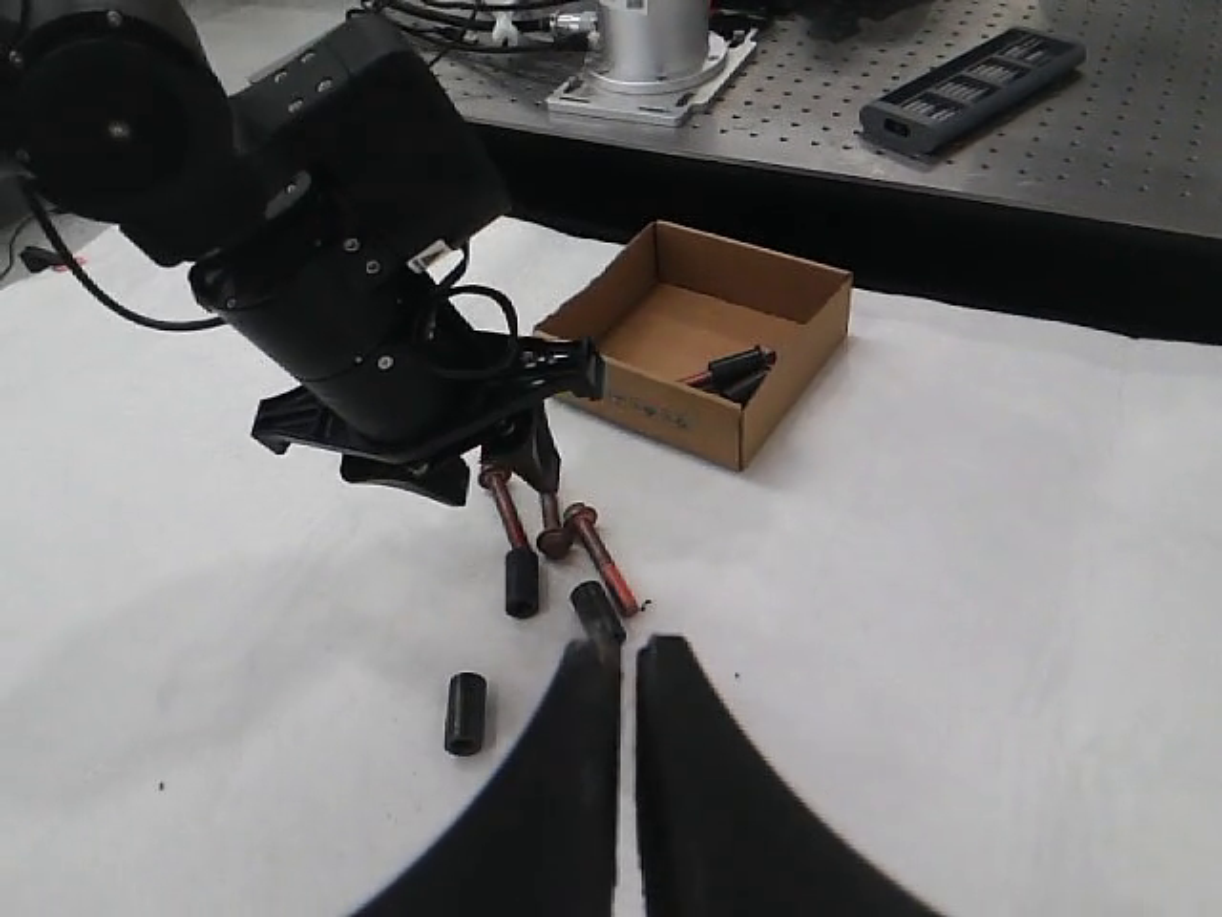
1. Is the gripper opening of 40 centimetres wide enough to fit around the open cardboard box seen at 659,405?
yes
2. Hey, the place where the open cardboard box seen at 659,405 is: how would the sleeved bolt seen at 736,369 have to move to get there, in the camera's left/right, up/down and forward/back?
left: 4.8 centimetres, then down: 2.3 centimetres, then back: 3.2 centimetres
